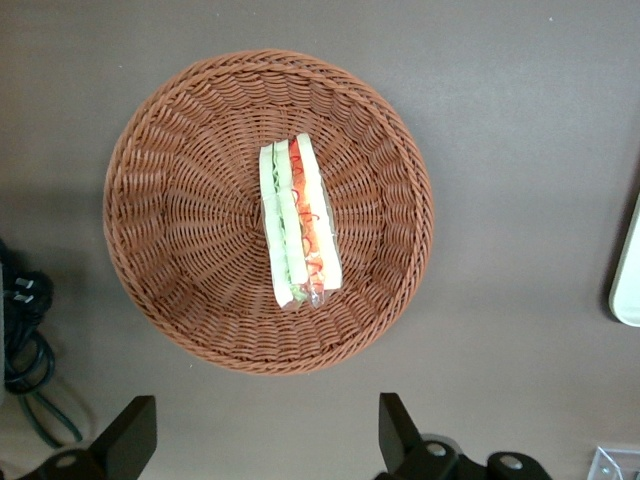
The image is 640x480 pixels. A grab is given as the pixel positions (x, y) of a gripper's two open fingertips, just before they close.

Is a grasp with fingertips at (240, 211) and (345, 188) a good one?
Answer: Yes

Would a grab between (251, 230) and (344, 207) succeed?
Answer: Yes

